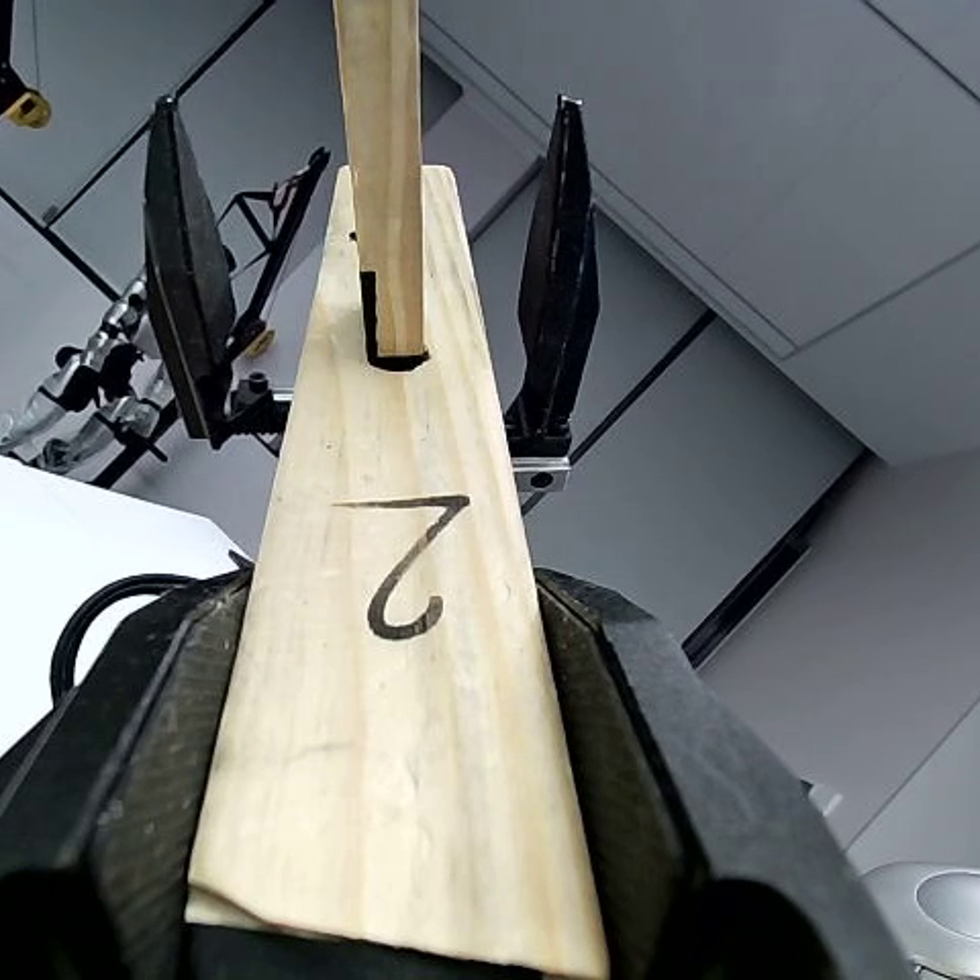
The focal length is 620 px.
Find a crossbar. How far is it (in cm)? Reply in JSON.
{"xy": [378, 164], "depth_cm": 10.1}
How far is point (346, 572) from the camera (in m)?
0.094
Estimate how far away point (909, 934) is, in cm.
24.2
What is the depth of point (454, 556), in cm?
9.6
